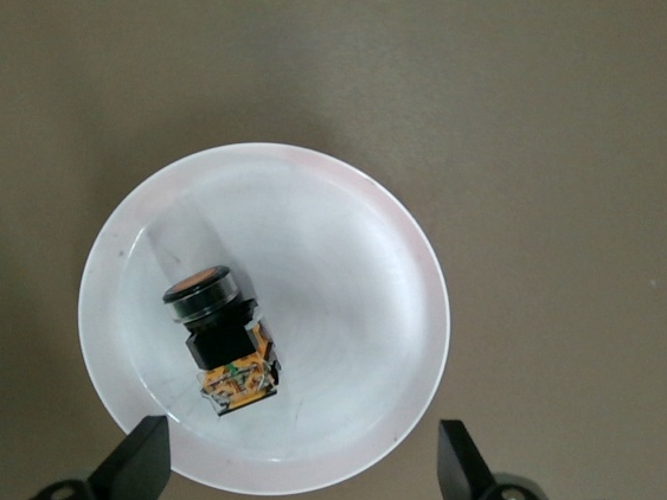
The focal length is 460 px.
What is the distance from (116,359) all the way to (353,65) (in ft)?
0.63

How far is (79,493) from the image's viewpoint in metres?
0.11

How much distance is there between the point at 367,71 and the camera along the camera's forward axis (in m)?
0.23

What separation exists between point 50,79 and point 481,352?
0.858 ft

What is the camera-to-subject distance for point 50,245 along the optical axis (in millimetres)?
239

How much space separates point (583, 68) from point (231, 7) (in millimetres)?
174

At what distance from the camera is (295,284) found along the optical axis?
0.24m

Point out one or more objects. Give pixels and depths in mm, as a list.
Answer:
- orange switch (219, 339): 215 mm

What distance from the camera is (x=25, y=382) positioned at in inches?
9.90

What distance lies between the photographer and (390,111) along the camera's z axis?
229mm

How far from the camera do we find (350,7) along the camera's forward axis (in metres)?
0.22

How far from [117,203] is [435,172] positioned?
0.534ft

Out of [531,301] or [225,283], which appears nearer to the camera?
[225,283]

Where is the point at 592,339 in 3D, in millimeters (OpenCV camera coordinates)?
(144, 50, 250)

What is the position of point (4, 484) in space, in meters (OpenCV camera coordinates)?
(-0.191, 0.136, 0.262)

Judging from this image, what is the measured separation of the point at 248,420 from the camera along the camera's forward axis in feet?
0.83
